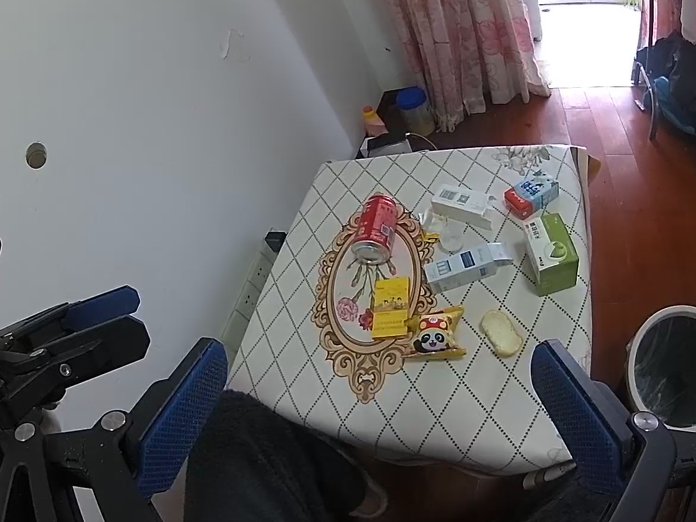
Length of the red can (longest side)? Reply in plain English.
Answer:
Lengthwise, the red can comes in at around 123 millimetres.
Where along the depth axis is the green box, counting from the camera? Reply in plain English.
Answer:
As far as I can tell, the green box is 436 millimetres from the camera.
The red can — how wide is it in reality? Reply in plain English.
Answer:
The red can measures 63 millimetres across.
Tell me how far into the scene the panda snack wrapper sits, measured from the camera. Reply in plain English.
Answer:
The panda snack wrapper appears at a camera distance of 452 millimetres.
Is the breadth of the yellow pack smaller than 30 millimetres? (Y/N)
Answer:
N
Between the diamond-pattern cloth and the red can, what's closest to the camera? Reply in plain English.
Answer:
Between the diamond-pattern cloth and the red can, the lens is nearest to the diamond-pattern cloth.
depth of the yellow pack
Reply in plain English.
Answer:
Along the camera's viewing axis, the yellow pack is 547 millimetres out.
